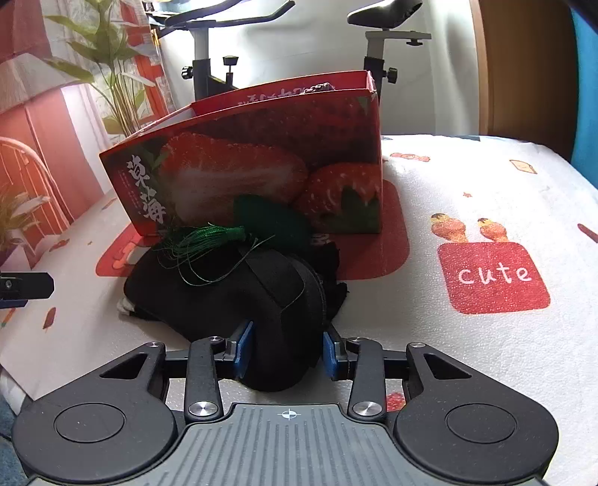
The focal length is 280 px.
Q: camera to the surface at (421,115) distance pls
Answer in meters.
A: 0.957m
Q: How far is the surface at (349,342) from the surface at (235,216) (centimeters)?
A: 16.5cm
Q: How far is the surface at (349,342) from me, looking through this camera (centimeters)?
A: 10.9cm
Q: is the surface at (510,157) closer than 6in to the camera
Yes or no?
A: No
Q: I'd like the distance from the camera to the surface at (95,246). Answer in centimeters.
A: 36.5cm
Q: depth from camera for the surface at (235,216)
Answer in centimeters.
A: 24.0cm
